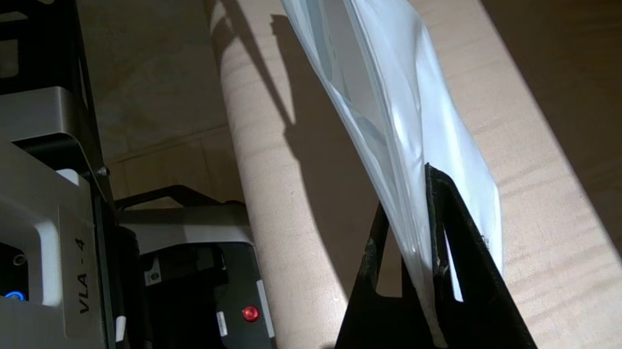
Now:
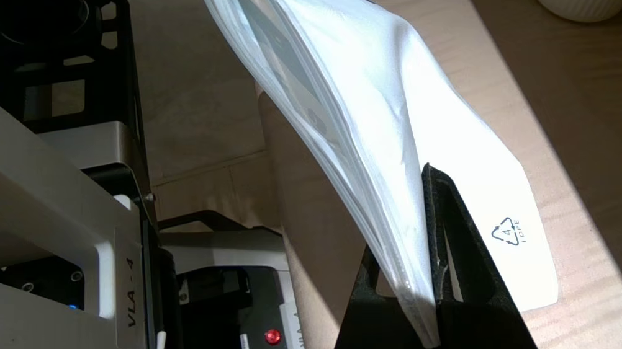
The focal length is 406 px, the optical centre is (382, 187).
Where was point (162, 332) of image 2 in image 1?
[121, 317]
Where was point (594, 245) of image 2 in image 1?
[584, 212]
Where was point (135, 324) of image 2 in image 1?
[88, 310]
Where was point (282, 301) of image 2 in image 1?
[259, 277]
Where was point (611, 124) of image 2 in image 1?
[600, 83]
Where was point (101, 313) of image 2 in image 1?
[45, 301]
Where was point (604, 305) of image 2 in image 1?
[593, 276]
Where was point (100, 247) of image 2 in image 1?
[41, 227]
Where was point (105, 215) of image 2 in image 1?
[46, 192]
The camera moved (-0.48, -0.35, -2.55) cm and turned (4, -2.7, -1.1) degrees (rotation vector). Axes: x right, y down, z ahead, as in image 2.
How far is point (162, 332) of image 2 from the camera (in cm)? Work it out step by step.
In image 1: (121, 317)
Lens distortion: small
With the camera's turn undone = (121, 317) rotated by (-4, 2.7, 1.1) degrees = (139, 340)
Shift in x = 139 - 162 = -23 px
Pixels from centre = 139 - 382 = -243 px
Depth = (focal length * move right - pixels from centre * move ahead) / shift = (406 * (-0.48) - (-243) * (-2.55)) / (-23) = (-194.88 - 619.65) / (-23) = -814.53 / (-23) = 35.4 cm
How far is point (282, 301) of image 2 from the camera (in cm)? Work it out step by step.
In image 1: (259, 277)
Lens distortion: small
With the camera's turn undone = (259, 277) rotated by (-4, 2.7, 1.1) degrees = (276, 304)
Shift in x = 276 - 282 = -6 px, too small to triangulate
Estimated depth ≈ 75.1 cm
